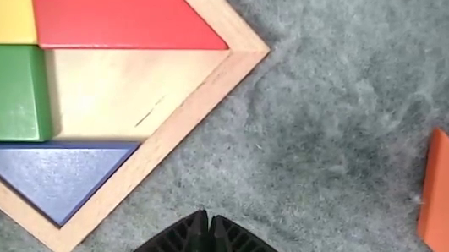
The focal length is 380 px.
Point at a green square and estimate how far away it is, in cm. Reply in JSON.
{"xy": [3, 79], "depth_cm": 14.0}
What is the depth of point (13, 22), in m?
0.14
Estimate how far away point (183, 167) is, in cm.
16.1
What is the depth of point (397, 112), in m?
0.15
